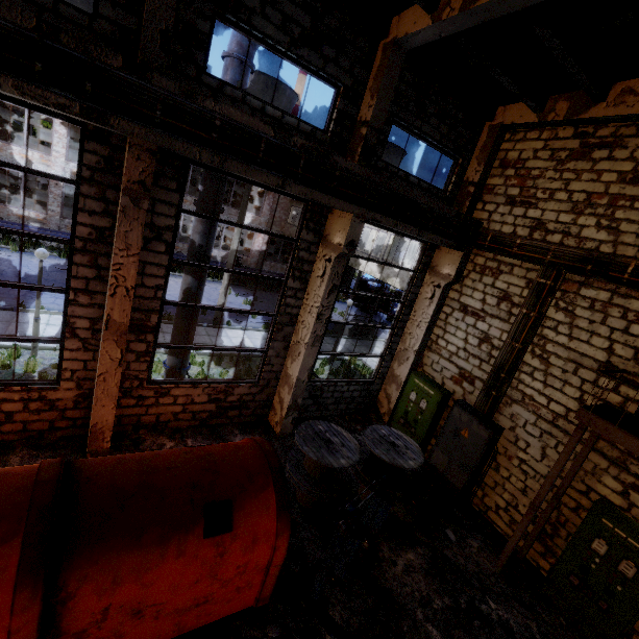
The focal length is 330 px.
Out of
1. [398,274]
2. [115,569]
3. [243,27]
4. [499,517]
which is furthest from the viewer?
[398,274]

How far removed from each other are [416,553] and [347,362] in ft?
35.7

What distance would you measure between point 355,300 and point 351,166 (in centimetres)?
2437

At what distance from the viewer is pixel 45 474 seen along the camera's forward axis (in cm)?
417

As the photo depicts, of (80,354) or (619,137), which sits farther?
(619,137)

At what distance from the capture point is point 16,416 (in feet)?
22.2

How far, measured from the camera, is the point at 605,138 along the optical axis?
7.72m

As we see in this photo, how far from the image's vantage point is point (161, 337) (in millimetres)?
14202

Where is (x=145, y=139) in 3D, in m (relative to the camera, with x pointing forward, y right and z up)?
(5.23, -2.76, 2.86)

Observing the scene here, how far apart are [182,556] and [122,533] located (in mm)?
836

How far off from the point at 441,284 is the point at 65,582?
34.0ft

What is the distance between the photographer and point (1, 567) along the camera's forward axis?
3.46 metres

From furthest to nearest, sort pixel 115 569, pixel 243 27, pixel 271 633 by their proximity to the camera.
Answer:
pixel 243 27, pixel 271 633, pixel 115 569

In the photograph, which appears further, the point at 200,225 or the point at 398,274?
the point at 398,274

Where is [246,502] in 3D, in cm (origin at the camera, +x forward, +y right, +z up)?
(500, -109, -273)

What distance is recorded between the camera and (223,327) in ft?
56.1

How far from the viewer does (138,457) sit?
4977 millimetres

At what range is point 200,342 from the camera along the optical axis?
14792 mm

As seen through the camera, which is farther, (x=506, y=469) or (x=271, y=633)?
(x=506, y=469)

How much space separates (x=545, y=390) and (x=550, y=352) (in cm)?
93

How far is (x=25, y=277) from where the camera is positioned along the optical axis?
15.7 metres

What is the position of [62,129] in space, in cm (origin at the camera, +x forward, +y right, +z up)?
(1935, -1514, 1115)

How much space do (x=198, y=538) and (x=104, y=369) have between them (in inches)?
149
